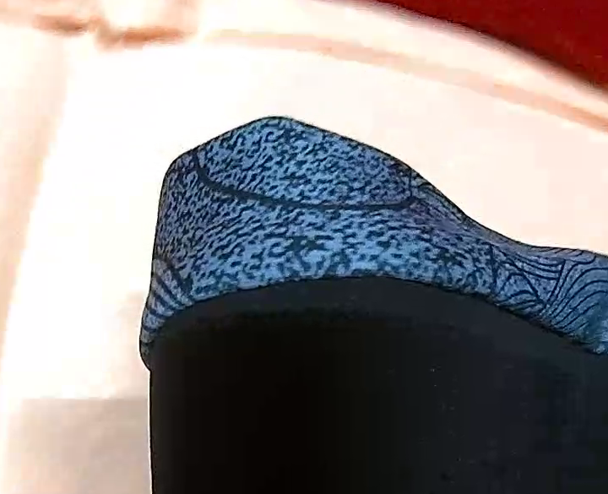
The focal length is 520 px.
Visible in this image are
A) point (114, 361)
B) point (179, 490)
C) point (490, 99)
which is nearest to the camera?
point (179, 490)

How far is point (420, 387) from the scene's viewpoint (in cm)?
8.5

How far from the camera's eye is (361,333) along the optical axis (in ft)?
0.28

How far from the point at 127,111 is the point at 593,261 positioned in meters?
0.23

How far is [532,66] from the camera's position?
32.1cm

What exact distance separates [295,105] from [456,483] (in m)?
0.22

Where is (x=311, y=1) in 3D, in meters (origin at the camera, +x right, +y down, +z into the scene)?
(-0.001, -0.151, 0.293)

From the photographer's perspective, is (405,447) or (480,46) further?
(480,46)

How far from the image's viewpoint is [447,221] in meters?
0.11

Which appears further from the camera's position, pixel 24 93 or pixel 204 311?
pixel 24 93

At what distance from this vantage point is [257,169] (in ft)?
0.34

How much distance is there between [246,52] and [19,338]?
0.19 m

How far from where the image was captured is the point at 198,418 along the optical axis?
3.15 inches

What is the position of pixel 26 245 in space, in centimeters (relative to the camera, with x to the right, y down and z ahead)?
(-13.5, -0.9, 23.2)

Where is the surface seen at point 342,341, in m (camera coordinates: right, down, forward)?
(0.006, 0.015, 0.083)

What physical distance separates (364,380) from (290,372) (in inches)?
0.47

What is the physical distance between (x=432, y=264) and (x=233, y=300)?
0.125 feet

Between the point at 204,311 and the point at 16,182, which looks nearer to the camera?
the point at 204,311

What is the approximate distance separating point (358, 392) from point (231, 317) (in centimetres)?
2.4

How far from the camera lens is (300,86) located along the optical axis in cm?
27.6

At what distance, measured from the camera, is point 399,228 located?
9.9cm

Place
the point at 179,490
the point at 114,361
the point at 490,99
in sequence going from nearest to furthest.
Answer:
the point at 179,490
the point at 114,361
the point at 490,99

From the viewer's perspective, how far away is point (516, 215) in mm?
272
